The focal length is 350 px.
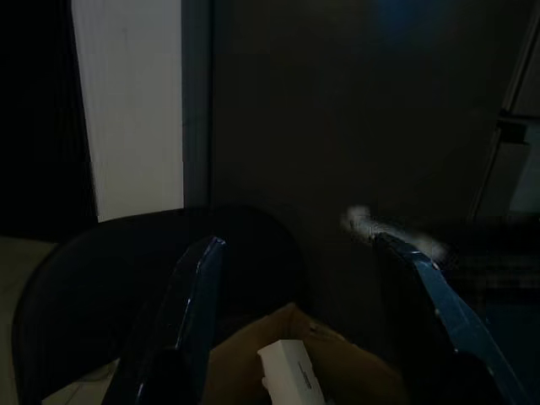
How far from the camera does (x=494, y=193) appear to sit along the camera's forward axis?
586mm

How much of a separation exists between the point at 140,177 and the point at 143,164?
0.021 meters

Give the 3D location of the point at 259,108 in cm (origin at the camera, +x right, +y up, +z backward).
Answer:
(-2.2, 16.0, -58.8)

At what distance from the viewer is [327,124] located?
0.579 m

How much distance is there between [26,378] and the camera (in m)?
0.378

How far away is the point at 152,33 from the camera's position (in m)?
0.443

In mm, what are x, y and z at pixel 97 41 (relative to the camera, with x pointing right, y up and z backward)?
(-231, 211, -451)

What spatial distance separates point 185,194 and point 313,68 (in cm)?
28.7

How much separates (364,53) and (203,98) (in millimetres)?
266

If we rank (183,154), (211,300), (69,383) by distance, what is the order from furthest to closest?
(183,154) → (69,383) → (211,300)

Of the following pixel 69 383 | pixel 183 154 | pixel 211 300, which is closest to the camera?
pixel 211 300

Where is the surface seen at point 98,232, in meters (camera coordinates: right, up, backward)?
(-0.230, -0.041, -0.452)

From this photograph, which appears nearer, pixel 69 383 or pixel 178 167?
pixel 69 383

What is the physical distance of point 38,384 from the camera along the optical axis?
1.261 feet

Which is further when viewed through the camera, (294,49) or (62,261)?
(294,49)

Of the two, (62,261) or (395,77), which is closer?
(62,261)

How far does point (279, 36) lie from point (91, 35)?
27.1cm

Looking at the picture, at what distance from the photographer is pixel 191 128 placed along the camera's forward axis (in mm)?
528

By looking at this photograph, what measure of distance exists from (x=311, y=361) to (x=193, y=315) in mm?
505

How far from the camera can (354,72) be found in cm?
54.7

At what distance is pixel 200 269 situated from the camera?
86 mm

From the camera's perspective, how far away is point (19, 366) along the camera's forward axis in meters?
0.376
